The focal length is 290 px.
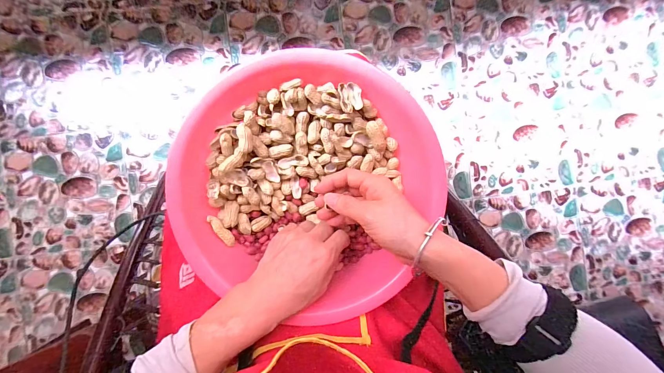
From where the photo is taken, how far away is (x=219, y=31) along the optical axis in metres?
0.777

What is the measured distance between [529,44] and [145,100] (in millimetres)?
1038

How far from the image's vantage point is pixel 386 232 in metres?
0.259

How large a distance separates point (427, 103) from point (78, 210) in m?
0.953

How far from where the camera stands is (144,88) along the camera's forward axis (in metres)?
0.763

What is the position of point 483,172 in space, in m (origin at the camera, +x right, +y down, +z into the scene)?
(0.419, -0.037, 0.815)

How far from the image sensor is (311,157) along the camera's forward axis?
32.6 centimetres

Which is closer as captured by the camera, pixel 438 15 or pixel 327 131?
pixel 327 131

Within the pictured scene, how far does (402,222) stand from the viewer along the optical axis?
0.257 meters

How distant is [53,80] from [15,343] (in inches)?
26.53

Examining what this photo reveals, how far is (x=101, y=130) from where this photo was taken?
0.765 m

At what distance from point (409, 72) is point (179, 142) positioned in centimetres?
67.9

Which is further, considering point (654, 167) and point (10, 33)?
point (654, 167)

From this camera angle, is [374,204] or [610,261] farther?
[610,261]

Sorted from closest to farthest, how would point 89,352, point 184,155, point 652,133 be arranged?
point 184,155
point 89,352
point 652,133

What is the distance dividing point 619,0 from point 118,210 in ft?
4.798

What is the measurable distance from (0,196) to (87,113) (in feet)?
0.982

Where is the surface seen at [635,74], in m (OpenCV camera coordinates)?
(0.857, -0.316, 0.832)

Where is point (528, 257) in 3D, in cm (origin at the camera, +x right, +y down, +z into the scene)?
(55.6, 20.0, 83.3)

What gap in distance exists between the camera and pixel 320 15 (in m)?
0.781

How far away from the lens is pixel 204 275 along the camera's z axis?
287mm

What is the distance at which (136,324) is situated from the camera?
0.403 m

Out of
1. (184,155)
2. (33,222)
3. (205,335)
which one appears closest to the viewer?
(205,335)
